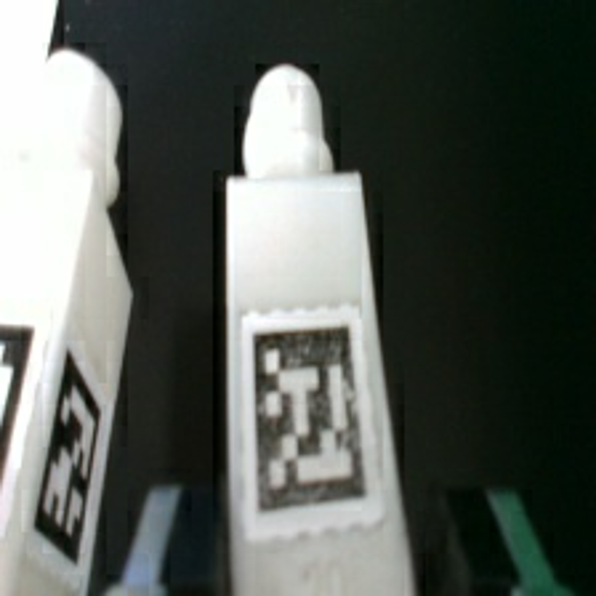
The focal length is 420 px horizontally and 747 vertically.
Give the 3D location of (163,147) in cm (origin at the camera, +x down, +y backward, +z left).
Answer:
(-2.5, -13.0, 4.3)

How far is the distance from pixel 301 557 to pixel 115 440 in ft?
0.185

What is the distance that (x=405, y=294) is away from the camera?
0.395ft

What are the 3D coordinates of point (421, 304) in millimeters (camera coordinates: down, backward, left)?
(2, -120, -34)

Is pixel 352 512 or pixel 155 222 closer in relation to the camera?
pixel 352 512

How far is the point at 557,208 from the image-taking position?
134 mm

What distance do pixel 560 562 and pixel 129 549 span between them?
102 millimetres

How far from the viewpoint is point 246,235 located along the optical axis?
8.5 cm

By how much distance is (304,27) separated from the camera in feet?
0.490

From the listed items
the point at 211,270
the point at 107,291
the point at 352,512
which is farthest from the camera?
the point at 211,270

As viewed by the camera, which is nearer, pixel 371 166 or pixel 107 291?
pixel 107 291

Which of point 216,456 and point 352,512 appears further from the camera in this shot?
point 216,456

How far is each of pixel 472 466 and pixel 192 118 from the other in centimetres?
10.0

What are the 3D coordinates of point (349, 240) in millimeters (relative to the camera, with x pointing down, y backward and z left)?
(-6, -87, -10)

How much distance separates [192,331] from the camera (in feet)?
0.368

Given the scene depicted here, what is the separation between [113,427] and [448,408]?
8.5 centimetres

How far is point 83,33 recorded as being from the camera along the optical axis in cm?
14.1

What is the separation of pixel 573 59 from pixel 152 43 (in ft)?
0.494

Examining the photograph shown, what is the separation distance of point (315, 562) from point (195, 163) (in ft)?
0.274

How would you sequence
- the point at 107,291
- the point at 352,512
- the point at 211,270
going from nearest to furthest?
the point at 352,512, the point at 107,291, the point at 211,270

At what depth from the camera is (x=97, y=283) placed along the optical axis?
3.53 inches

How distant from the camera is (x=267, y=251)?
0.085 m

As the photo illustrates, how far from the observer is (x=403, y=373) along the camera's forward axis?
113 mm
